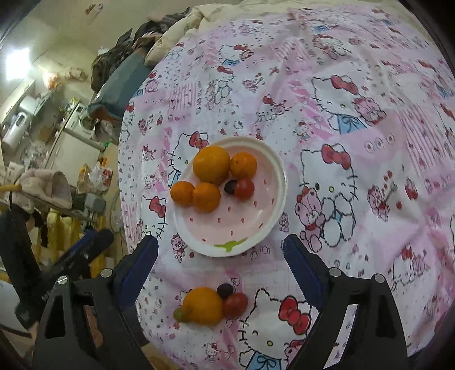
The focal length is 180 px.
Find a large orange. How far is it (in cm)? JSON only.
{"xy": [210, 163], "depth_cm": 26.8}
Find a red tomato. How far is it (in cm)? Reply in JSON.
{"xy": [244, 190], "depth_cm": 25.2}
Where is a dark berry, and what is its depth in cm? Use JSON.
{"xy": [225, 289], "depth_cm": 21.9}
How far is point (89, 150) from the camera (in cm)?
200.8
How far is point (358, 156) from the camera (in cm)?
18.0
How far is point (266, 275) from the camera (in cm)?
20.9
